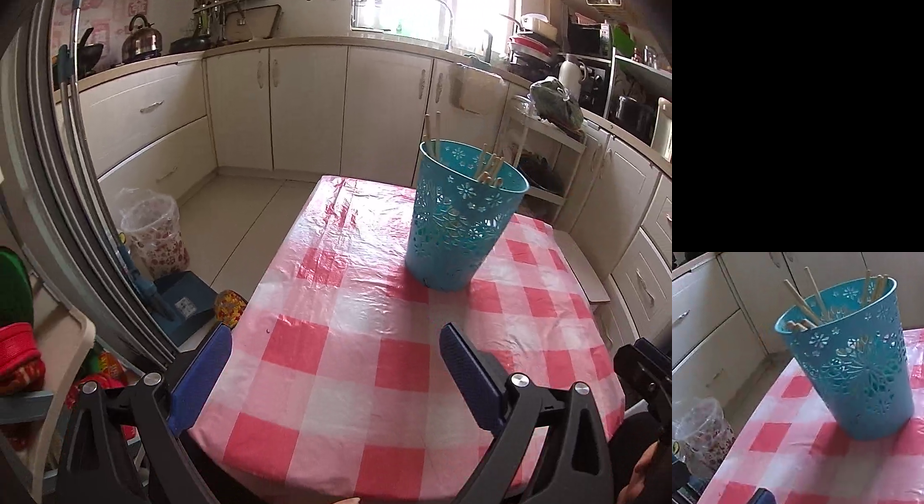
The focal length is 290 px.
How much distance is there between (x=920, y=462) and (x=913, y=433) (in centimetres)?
4.3

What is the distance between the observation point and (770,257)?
53.62 inches

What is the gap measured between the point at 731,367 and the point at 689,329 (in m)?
0.320

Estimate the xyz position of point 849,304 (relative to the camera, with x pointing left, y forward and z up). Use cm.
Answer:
(-6.1, 36.0, 9.4)

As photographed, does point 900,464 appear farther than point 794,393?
No

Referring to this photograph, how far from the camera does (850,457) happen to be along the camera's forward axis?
1.070 feet

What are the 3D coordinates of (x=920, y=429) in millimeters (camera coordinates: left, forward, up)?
(-138, 308, -58)

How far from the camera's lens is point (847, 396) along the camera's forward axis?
0.297 metres

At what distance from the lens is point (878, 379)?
28.6cm

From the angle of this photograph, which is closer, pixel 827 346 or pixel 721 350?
pixel 827 346

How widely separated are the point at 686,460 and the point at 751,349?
2.641ft

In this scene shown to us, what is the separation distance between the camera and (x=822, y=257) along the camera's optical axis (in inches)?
49.34

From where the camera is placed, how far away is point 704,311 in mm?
1413

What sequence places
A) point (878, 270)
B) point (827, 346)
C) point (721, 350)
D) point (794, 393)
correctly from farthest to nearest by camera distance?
point (721, 350)
point (878, 270)
point (794, 393)
point (827, 346)

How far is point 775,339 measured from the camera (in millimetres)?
1676

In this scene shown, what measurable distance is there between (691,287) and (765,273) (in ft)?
1.254

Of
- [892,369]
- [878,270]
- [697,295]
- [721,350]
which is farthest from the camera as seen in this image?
[721,350]

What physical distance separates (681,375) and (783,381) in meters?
0.901

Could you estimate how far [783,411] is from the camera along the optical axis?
47.1 cm

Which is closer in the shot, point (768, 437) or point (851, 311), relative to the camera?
point (851, 311)

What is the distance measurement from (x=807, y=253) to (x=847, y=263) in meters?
0.194

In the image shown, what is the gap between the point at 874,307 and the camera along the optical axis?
0.249m

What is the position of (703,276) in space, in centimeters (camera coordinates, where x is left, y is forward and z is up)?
(51.8, 140.5, 51.5)
